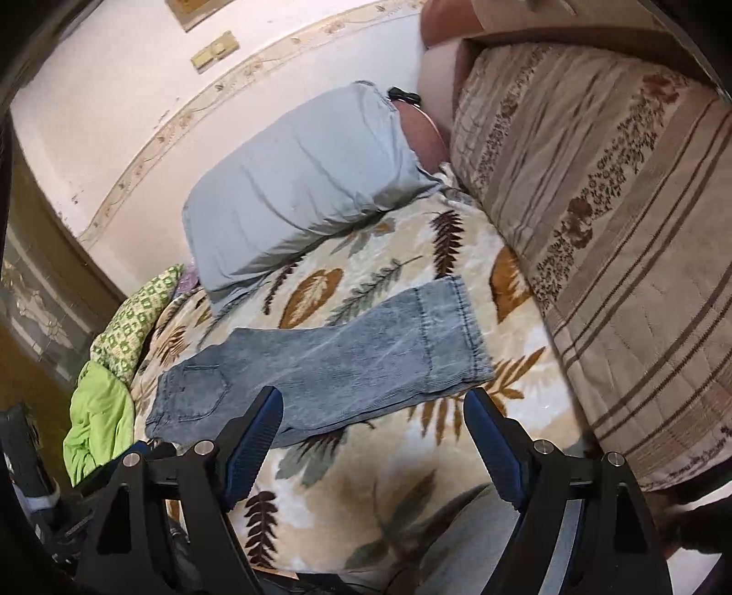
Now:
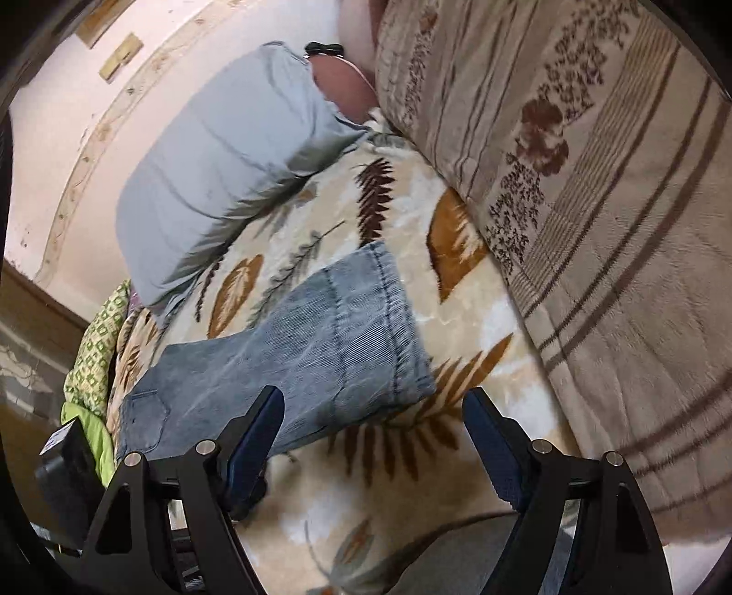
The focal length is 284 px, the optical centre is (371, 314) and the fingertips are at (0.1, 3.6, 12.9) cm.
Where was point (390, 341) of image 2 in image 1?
[468, 341]
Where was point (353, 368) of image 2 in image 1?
[437, 358]
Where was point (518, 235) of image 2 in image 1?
[555, 284]
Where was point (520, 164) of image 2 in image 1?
[562, 238]
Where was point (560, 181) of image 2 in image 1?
[584, 253]
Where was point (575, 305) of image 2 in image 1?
[586, 325]
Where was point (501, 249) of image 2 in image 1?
[542, 292]
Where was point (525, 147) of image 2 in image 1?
[567, 228]
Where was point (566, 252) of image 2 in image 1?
[583, 295]
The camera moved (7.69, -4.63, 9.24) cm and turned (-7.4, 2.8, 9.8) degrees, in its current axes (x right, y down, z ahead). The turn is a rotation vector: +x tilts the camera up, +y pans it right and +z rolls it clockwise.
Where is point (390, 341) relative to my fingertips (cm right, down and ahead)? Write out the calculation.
Same point in image 1: (468, 341)
Lens distortion: too large to triangulate
Depth by eye ≈ 22.1 cm
Right of the camera = (x − centre x) × depth / focal length = (390 − 371) × 22.1 / 284 = 1.5 cm
Down from the camera = (y − centre y) × depth / focal length = (341 − 314) × 22.1 / 284 = 2.1 cm
From the fingertips = (right, down, depth) − fingertips = (1.5, 2.1, 22.1) − (0.1, 3.6, 12.9) = (1.4, -1.5, 9.2) cm
Between the fingers? no
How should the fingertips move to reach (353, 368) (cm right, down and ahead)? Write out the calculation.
Same point in image 1: (437, 358)
Lens distortion: small
With the camera's turn undone = (437, 358) rotated by (7.4, -2.8, -9.8) degrees = (425, 310)
Parallax in x = 425 − 353 = 72 px
Pixels from centre = 425 − 371 = 54 px
Depth = (focal length × move right − pixels from centre × move ahead) / parallax = (284 × 7.69 − 54 × 9.24) / 72 = (2183.96 − 498.96) / 72 = 1685 / 72 = 23.4 cm
Right of the camera = (x − centre x) × depth / focal length = (353 − 371) × 23.4 / 284 = -1.5 cm
Down from the camera = (y − centre y) × depth / focal length = (368 − 314) × 23.4 / 284 = 4.4 cm
From the fingertips = (right, down, depth) − fingertips = (-1.5, 4.4, 23.4) − (0.1, 3.6, 12.9) = (-1.6, 0.8, 10.5) cm
Between the fingers? no
